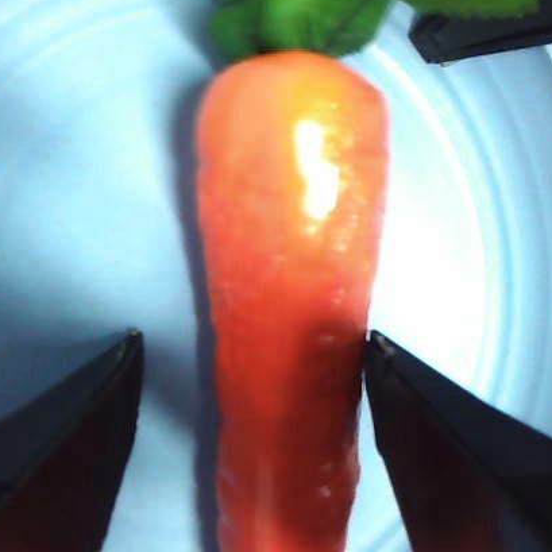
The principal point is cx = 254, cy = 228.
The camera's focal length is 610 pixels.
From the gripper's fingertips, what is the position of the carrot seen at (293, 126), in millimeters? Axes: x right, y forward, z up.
(6, -8, 49)
